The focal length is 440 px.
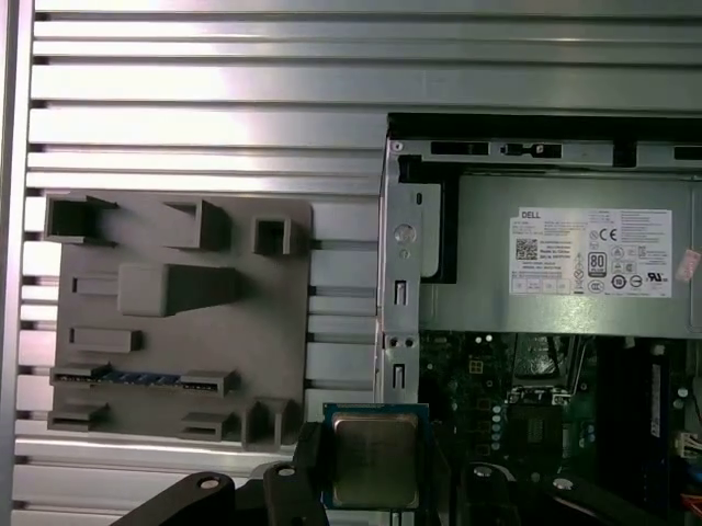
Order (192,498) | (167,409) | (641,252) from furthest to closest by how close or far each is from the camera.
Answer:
(167,409), (641,252), (192,498)

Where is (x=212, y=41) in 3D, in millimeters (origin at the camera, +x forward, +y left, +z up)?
(381, 123, 202)

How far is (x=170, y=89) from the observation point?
0.382 meters

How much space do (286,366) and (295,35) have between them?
28.7cm

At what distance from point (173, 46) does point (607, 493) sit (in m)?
0.436

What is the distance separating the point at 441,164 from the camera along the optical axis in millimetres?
203

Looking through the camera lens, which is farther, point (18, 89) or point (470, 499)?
point (18, 89)

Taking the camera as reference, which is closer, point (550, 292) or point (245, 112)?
point (550, 292)

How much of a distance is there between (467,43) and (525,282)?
10.14 inches

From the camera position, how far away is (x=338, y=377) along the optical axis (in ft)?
1.212

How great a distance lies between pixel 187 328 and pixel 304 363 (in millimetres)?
105

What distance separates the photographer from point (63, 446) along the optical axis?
0.380 m

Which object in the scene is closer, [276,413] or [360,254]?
[276,413]

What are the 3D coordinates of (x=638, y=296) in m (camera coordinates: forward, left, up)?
(0.207, -0.139, -0.014)

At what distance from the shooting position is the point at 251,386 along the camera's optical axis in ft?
1.203

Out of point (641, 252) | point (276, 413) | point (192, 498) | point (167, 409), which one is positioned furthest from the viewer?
point (167, 409)

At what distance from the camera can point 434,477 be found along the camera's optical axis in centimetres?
12.4

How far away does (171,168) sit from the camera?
1.250 feet

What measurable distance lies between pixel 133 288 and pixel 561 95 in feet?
1.184

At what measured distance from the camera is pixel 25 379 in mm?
383

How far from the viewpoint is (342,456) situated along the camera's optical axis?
146 millimetres

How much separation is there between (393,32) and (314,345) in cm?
27.9

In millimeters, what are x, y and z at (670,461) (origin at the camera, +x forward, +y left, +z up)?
(323, -240, -146)
